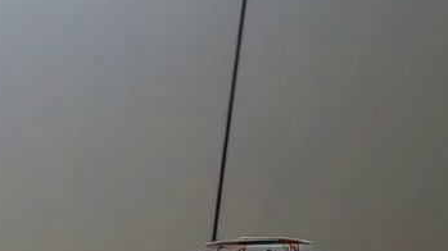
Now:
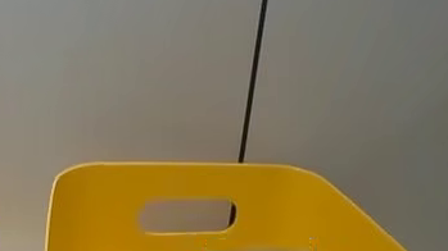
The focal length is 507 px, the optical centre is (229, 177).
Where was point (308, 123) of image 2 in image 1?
out of view
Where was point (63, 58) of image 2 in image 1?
out of view
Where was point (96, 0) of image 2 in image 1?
out of view
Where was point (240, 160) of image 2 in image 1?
out of view
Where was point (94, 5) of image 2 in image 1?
out of view
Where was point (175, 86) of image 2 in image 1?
out of view
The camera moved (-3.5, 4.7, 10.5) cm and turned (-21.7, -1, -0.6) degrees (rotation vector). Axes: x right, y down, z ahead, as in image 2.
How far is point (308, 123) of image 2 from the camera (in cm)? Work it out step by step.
Same point in image 1: out of view, so can't triangulate
Estimated depth ~ 40.5 cm
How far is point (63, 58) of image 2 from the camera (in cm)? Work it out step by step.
Same point in image 1: out of view, so can't triangulate
Estimated depth ~ 36.6 cm
